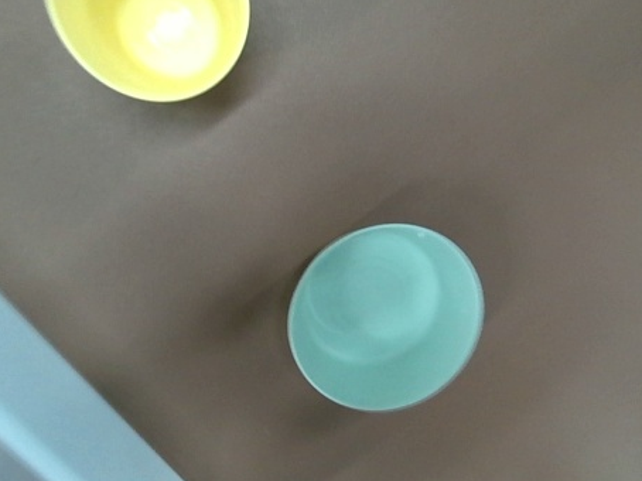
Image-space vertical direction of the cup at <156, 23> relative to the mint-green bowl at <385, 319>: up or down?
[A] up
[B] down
[A]
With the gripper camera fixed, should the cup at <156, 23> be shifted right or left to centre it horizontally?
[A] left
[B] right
[B]
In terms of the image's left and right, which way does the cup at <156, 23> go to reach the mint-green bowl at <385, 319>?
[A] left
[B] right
[B]
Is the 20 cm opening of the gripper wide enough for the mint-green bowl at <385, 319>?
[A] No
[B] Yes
[B]
